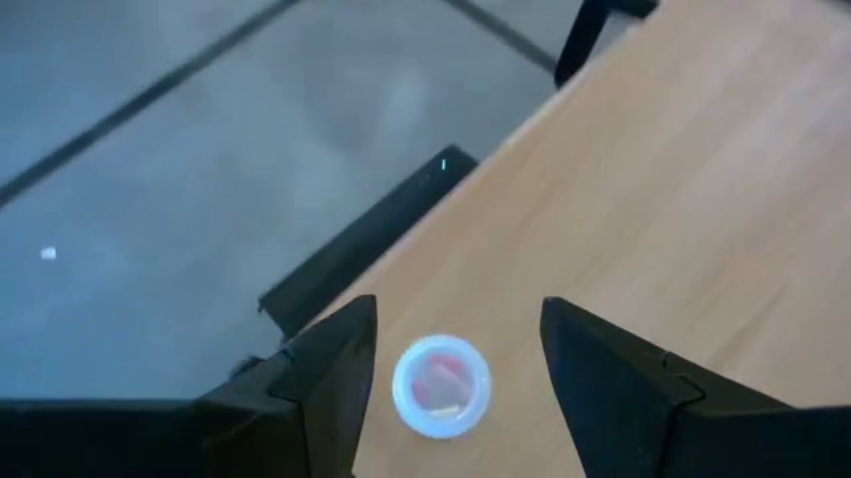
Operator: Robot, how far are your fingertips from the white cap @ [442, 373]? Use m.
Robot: approximately 0.097 m
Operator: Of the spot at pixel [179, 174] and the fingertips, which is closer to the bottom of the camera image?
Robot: the fingertips
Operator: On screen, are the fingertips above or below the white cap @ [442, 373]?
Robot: above
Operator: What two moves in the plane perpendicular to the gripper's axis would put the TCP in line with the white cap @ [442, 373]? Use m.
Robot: 0.004 m left, 0.069 m down
